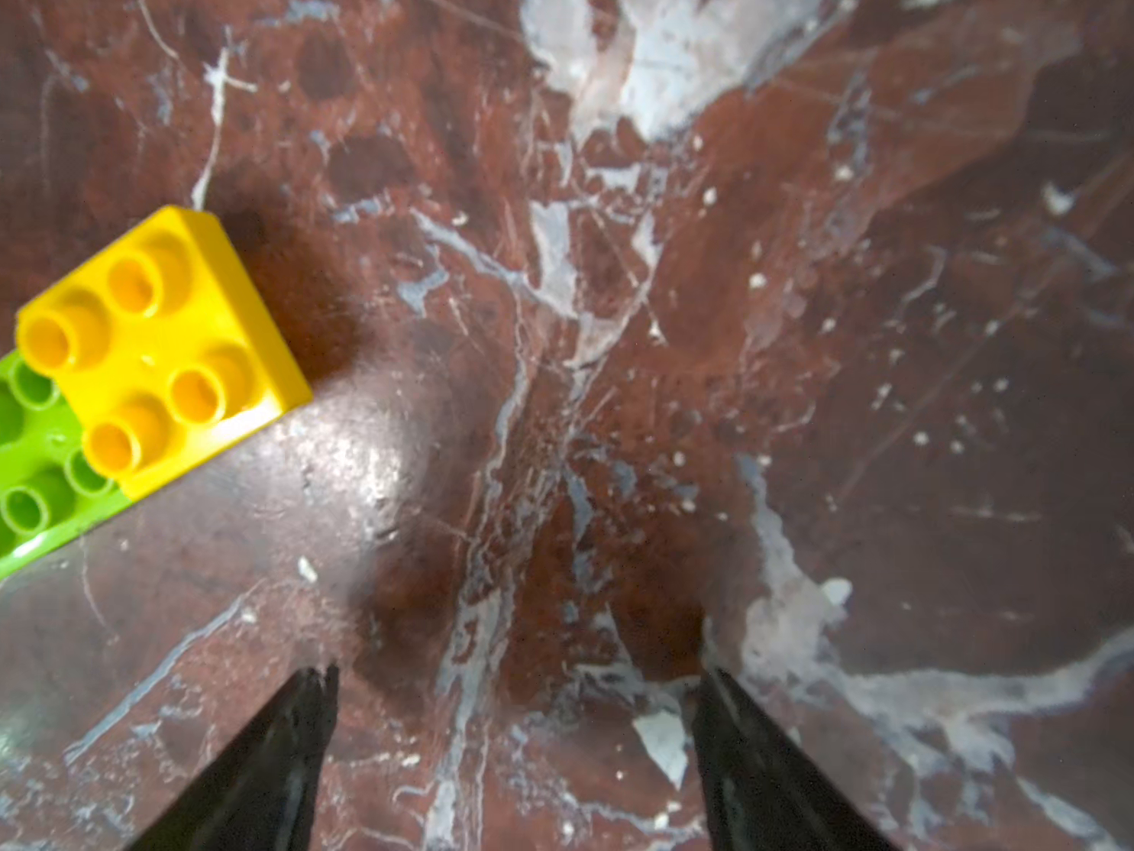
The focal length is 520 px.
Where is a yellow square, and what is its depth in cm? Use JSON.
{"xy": [153, 337], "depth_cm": 7.8}
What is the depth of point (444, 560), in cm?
10.0
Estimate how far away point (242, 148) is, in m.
0.088
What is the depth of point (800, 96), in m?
0.078
